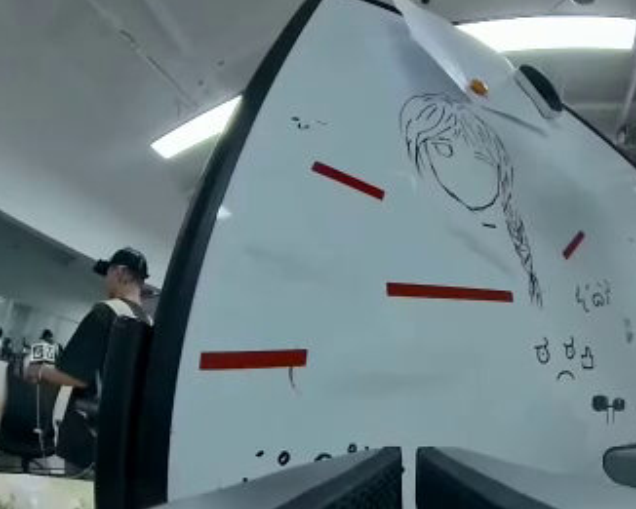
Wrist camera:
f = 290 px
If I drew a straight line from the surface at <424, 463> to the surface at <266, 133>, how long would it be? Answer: 25.8 centimetres
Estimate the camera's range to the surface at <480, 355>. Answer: 19.7 centimetres
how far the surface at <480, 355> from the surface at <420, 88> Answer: 32.2 centimetres
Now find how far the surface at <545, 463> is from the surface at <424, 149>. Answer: 32.5 centimetres
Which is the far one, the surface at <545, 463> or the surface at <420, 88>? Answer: the surface at <420, 88>
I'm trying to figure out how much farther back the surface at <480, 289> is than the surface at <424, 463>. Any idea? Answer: 14.5 centimetres
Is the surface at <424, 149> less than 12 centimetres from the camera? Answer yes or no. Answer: no
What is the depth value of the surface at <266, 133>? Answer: 25.4 centimetres
